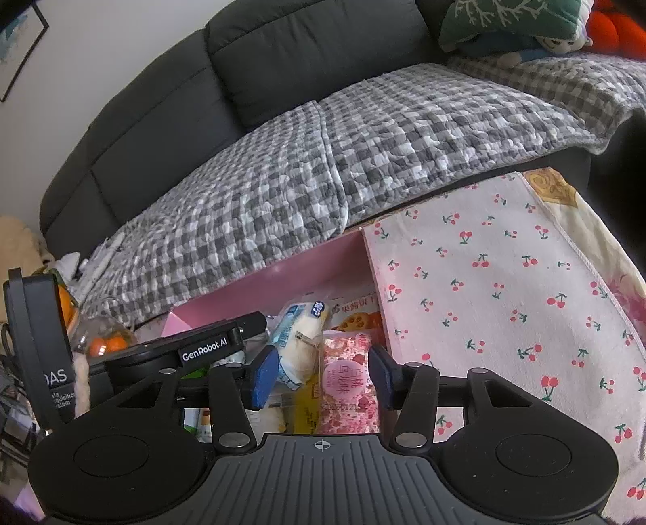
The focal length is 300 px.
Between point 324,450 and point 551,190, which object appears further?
point 551,190

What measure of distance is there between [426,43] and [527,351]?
746mm

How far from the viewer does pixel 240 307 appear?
0.324 meters

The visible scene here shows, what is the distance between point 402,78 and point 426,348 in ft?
1.878

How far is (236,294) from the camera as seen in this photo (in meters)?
0.313

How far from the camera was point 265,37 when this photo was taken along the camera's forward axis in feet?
1.905

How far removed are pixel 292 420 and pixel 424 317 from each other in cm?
12.8

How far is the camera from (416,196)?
300 mm

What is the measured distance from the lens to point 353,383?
17.1 centimetres

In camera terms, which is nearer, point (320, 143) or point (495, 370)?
point (495, 370)

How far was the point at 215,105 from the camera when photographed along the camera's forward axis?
0.702 m

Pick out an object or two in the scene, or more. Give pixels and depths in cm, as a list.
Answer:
- cherry-print cloth [505,291]: 20.4 cm

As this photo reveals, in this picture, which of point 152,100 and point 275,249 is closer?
point 275,249

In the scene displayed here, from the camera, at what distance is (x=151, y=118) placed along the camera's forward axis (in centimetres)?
72.0

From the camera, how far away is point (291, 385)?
199 millimetres

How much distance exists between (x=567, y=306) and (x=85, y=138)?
4.610 ft

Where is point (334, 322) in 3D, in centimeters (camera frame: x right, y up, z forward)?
(0.9, -3.6, 24.9)

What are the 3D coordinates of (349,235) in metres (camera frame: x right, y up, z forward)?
(0.023, 0.039, 0.267)
